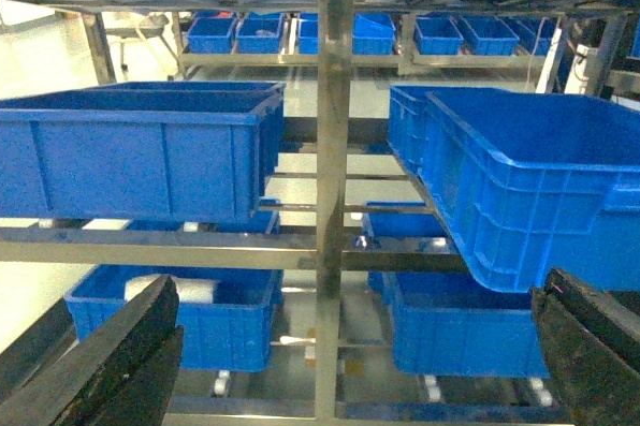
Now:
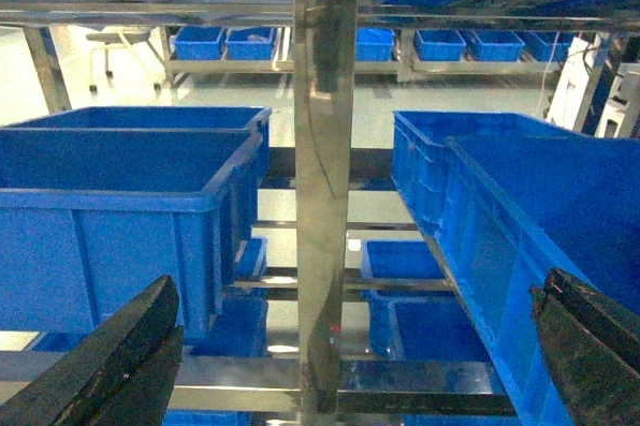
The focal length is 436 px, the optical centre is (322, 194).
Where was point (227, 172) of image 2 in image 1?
[263, 107]
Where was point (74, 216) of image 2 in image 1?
[161, 128]
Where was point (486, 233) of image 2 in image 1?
[449, 148]
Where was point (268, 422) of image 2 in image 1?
[285, 337]
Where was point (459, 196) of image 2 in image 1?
[433, 132]
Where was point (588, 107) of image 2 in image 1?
[554, 83]
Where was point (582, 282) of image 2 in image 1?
on the gripper
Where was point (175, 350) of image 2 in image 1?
on the gripper
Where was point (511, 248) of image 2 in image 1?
[461, 148]
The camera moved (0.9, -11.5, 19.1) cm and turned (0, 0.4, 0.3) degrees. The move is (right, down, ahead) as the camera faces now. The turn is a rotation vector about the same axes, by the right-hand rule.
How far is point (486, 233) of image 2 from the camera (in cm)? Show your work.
In image 1: (449, 148)
Lens distortion: small
Without the rotation = (449, 148) rotated by (0, -0.4, -0.3) degrees = (445, 147)
Parallax in y = 147 - 233 = -86 px
Pixels from centre = 147 - 194 = -47 px
Depth = (focal length * move down - pixels from centre * move ahead) / parallax = (436 * (-11.5) - (-47) * 19.1) / (-86) = (-5014 - (-897.7)) / (-86) = -4116.3 / (-86) = 47.9 cm
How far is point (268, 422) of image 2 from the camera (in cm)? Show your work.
In image 1: (285, 337)
Lens distortion: small
Without the rotation = (285, 337) rotated by (0, -0.4, -0.3) degrees = (283, 337)
Parallax in y = 337 - 422 = -85 px
Pixels from centre = 337 - 194 = 143 px
Depth = (focal length * move down - pixels from centre * move ahead) / parallax = (436 * (-11.5) - 143 * 19.1) / (-85) = (-5014 - 2731.3) / (-85) = -7745.3 / (-85) = 91.1 cm
